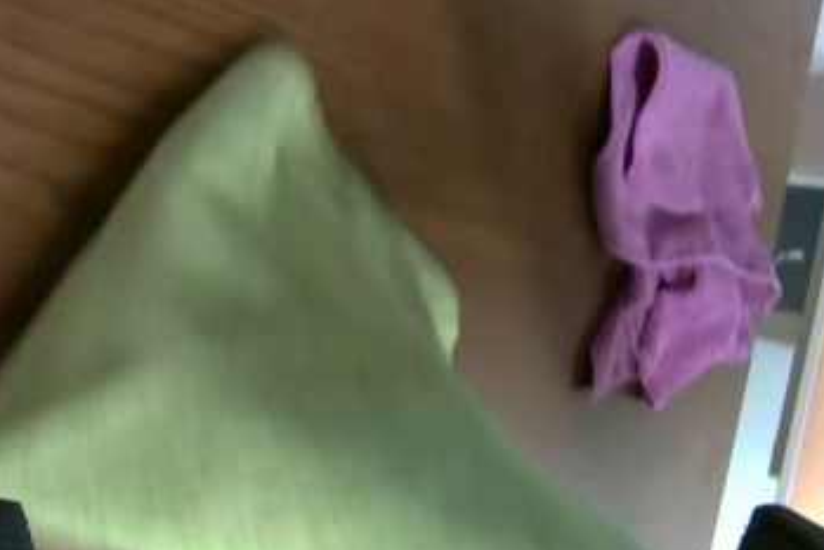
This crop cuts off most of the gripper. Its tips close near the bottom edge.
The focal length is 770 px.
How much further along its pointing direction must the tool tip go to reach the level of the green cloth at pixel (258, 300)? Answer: ~6.8 in
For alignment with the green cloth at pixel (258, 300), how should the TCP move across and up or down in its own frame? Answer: left 1.7 in; down 2.3 in
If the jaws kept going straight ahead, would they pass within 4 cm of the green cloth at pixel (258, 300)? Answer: no
